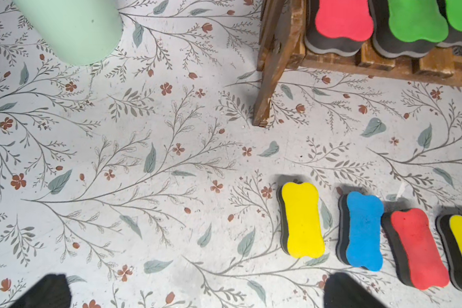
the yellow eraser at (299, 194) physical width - 3 centimetres
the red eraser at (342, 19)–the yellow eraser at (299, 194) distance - 17 centimetres
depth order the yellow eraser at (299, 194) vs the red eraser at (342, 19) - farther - The yellow eraser
